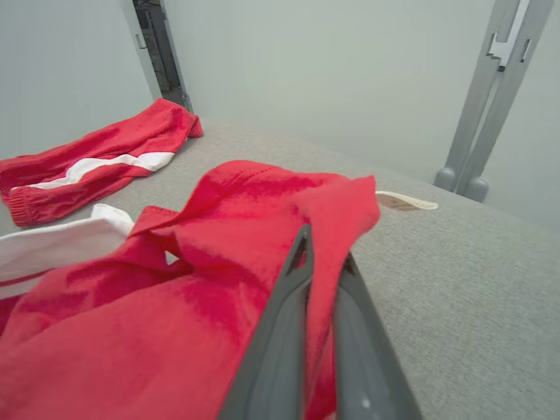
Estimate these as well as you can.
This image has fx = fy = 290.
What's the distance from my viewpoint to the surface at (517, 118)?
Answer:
46.4 centimetres
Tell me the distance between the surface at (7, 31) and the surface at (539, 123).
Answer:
105.4 centimetres
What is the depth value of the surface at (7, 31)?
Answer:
61.5 centimetres
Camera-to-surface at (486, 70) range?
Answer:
46.3 centimetres
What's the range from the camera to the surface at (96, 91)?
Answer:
77.6 centimetres
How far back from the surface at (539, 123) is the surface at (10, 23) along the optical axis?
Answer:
16.9 centimetres
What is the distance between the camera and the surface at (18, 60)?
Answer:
64.7 centimetres
